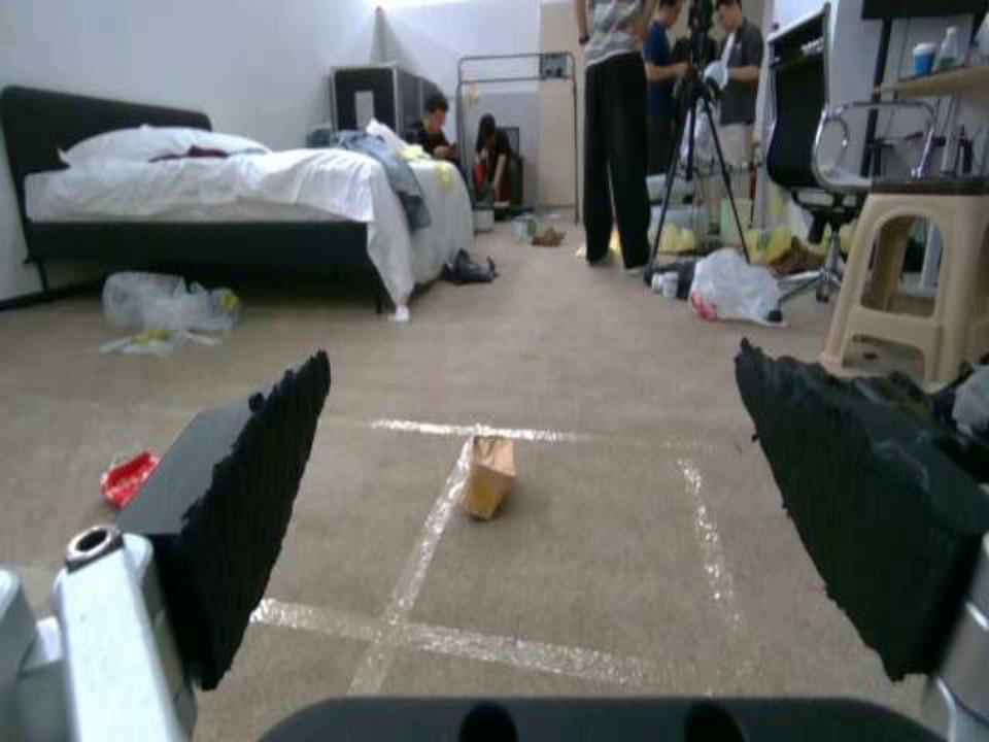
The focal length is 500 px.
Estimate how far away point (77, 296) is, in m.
2.794
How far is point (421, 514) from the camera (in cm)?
100.8
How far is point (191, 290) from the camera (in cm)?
219.1
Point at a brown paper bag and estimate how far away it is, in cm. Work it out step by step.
Position in the image: (489, 482)
Edges: (468, 473), (513, 483)
Size in the image = √((513 − 468)² + (483 − 473)²) = 46 px
Physical size ≈ 8.8 cm
Distance = focal length × physical size ÷ size in the image = 500 × 8.8 ÷ 46 = 95.7 cm
